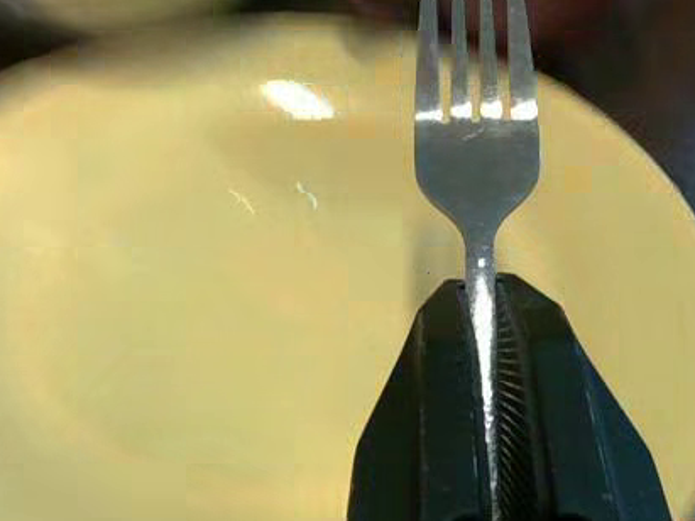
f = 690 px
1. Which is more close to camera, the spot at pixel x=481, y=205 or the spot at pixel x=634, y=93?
The spot at pixel x=481, y=205
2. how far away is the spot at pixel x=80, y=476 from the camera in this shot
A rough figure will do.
16 cm
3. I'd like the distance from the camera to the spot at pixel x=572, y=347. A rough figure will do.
8 cm
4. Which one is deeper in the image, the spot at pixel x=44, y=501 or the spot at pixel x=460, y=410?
The spot at pixel x=44, y=501
